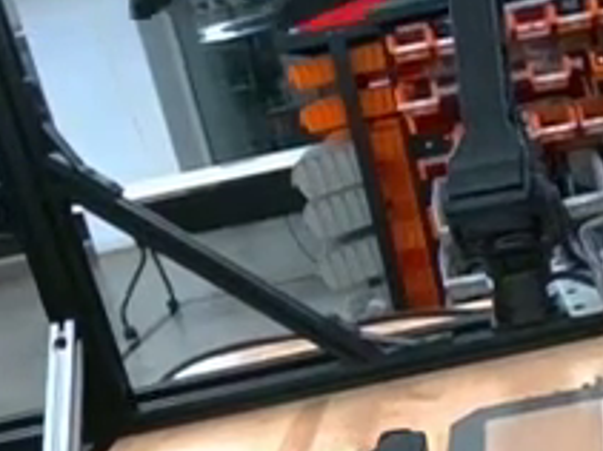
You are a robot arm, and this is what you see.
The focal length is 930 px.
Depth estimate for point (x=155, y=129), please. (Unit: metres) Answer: 5.303 metres
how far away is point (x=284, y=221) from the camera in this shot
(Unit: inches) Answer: 204.0 inches
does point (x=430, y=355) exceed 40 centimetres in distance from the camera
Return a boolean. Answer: true
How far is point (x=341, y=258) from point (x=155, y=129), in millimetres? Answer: 2560 millimetres
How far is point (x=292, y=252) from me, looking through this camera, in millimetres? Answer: 5083 millimetres
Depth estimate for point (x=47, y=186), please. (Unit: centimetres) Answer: 78.2 centimetres
